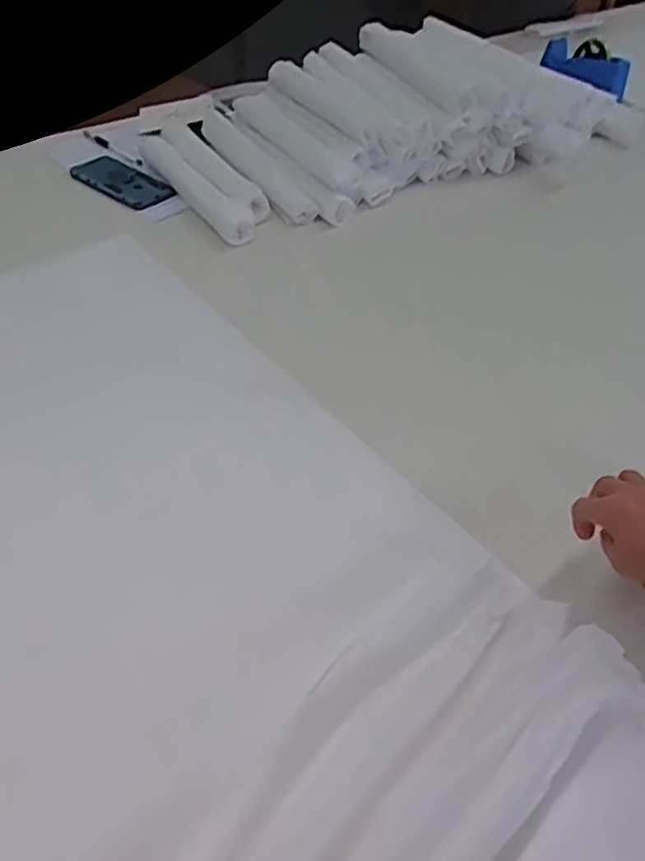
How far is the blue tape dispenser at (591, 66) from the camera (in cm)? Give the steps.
Edges: (547, 43), (627, 80)
Real size across the line of sight: about 17.4 cm
Apparent size = sqrt((627 - 547)^2 + (80 - 43)^2) = 88 px
Focal length: about 650 px
Depth = focal length * real size / apparent size = 650 * 17.4 / 88 = 128.5 cm
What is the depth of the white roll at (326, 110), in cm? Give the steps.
Edges: (271, 67), (384, 152)
Real size across the line of sight: about 21.9 cm
Apparent size = sqrt((384 - 271)^2 + (152 - 67)^2) = 141 px
Depth = focal length * real size / apparent size = 650 * 21.9 / 141 = 101.0 cm
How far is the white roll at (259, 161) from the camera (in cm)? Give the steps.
Edges: (204, 114), (312, 221)
Real size across the line of sight: about 23.6 cm
Apparent size = sqrt((312 - 204)^2 + (221 - 114)^2) = 152 px
Depth = focal length * real size / apparent size = 650 * 23.6 / 152 = 100.9 cm
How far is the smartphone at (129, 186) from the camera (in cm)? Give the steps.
Edges: (70, 169), (176, 196)
Real size across the line of sight: about 16.3 cm
Apparent size = sqrt((176 - 70)^2 + (196 - 169)^2) = 109 px
Depth = focal length * real size / apparent size = 650 * 16.3 / 109 = 97.2 cm
